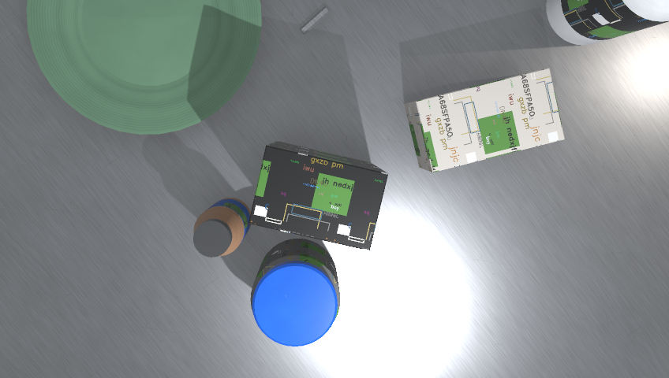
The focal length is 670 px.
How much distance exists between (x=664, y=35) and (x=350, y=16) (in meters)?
0.31

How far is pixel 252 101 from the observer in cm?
65.9

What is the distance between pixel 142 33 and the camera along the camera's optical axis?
2.118 ft

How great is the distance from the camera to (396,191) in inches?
26.41

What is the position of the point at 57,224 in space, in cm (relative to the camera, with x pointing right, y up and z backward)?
(-27.3, -3.5, -66.4)

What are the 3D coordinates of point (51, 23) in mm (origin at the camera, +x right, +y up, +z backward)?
(-266, 156, -634)

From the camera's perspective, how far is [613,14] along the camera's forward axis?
1.768ft

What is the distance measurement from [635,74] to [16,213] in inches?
24.61

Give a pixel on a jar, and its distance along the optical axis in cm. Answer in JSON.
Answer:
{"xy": [296, 293], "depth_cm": 56.1}

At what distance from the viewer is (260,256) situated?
673 millimetres

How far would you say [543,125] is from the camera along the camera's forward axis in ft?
1.94

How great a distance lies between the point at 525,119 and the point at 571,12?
0.11 meters

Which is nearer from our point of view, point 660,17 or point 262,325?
point 660,17

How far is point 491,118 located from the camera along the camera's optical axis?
58.9cm

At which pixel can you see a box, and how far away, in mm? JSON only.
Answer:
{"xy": [318, 195], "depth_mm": 510}

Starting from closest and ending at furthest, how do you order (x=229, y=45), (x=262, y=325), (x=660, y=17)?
(x=660, y=17) → (x=262, y=325) → (x=229, y=45)

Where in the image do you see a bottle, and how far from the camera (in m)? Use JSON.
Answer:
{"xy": [222, 227], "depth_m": 0.547}

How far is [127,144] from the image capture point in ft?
2.16

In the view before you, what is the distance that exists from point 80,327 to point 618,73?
1.940 feet

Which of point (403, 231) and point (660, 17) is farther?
point (403, 231)
